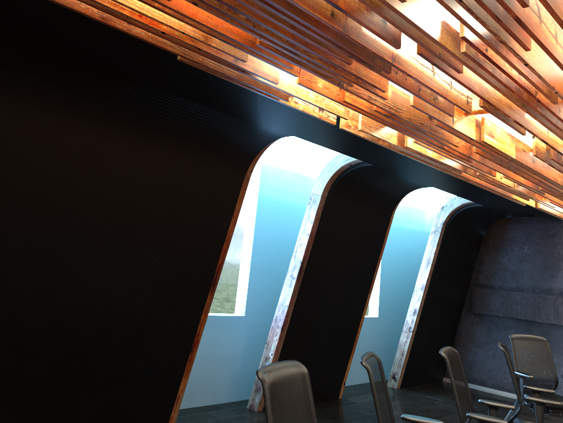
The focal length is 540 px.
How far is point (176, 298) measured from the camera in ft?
18.6

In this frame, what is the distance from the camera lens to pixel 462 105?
3625 mm

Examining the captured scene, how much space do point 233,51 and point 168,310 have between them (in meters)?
3.30

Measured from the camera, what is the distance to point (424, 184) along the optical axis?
24.6 feet

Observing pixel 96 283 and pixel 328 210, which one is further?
pixel 328 210

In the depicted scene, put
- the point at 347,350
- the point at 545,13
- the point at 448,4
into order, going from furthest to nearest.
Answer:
the point at 347,350, the point at 545,13, the point at 448,4

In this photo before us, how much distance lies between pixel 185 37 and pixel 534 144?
10.8ft

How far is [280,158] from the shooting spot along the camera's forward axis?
8.07 m

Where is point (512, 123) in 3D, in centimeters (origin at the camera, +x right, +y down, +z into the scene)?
(167, -63, 391)

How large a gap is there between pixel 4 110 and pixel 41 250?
1.21m

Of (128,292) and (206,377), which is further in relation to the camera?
(206,377)

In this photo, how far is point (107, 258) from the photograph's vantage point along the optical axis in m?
4.97

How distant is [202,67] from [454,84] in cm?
166

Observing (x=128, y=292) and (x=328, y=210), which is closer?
(x=128, y=292)

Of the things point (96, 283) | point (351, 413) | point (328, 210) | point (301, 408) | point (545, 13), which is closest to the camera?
point (545, 13)

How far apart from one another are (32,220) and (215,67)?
213 centimetres

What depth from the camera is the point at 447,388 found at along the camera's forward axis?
1012 cm

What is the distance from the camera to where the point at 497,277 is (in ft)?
33.7

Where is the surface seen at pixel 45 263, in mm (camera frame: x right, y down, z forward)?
(-1946, 424, 4586)

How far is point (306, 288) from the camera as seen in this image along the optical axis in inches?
281

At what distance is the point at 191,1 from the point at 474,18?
133 cm

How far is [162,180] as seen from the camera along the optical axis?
5.14m

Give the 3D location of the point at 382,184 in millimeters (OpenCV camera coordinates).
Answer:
(1367, -364, 7413)
